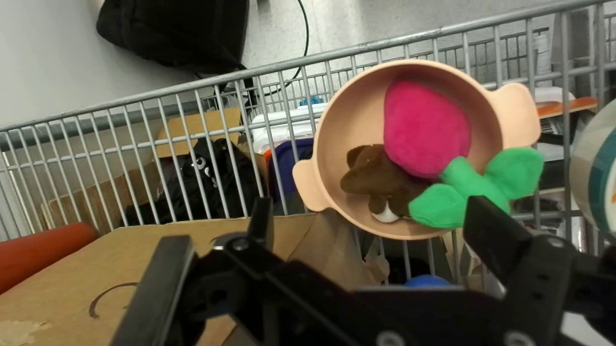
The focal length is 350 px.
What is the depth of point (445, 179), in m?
0.211
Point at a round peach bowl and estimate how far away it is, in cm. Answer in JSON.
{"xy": [332, 117], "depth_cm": 23.8}
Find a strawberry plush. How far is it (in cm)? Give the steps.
Location: (426, 127)
Opposite edges: (384, 130), (508, 205)
Size in pixels = sqrt((508 - 384)**2 + (205 - 130)**2) = 145 px
True size ~ 8.2 cm
Depth = focal length * true size / size in pixels = 350 * 8.2 / 145 = 19.8 cm
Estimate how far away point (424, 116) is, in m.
0.215
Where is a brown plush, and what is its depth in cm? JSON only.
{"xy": [380, 178], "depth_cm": 22.4}
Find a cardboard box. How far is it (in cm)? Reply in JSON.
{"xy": [70, 276], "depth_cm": 26.1}
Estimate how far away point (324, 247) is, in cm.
23.6
